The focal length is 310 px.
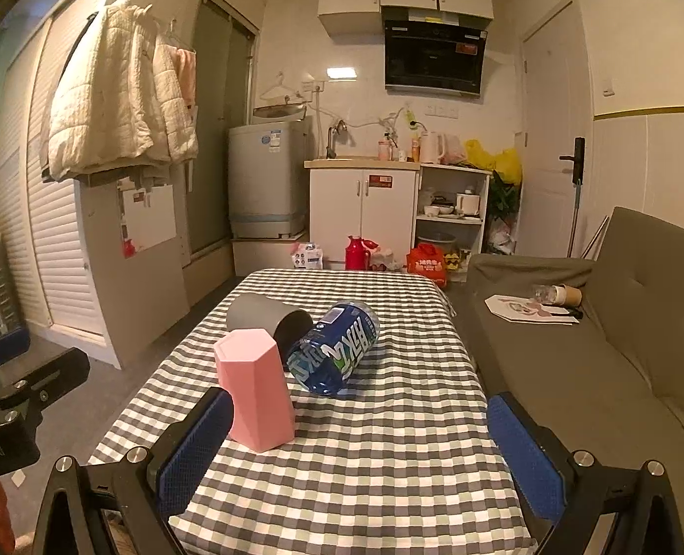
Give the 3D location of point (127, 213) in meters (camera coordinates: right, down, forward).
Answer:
(-0.952, -0.302, 1.087)

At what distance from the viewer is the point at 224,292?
188.5cm

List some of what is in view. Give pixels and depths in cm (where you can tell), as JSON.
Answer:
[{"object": "washing machine", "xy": [266, 179], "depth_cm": 190.2}, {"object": "grey sofa", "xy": [634, 342]}, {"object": "blue can", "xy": [335, 354], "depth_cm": 28.3}]

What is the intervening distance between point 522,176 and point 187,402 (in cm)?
234.4

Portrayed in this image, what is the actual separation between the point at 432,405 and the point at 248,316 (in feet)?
0.76

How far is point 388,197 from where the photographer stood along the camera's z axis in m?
1.93

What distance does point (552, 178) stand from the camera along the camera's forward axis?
1.44m

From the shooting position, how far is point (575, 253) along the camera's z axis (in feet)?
3.96

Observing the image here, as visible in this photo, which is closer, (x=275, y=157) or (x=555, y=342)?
(x=555, y=342)

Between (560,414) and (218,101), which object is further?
(218,101)

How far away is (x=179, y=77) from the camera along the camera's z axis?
3.639 ft

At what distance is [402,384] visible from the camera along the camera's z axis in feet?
1.03

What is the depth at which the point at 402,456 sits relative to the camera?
226 mm

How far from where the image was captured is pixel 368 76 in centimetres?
202.2

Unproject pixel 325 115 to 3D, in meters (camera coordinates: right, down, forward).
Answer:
(-0.147, -1.292, 2.180)

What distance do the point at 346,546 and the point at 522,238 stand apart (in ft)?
7.47

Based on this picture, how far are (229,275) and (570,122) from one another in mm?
2420

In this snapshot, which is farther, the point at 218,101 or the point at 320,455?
the point at 218,101
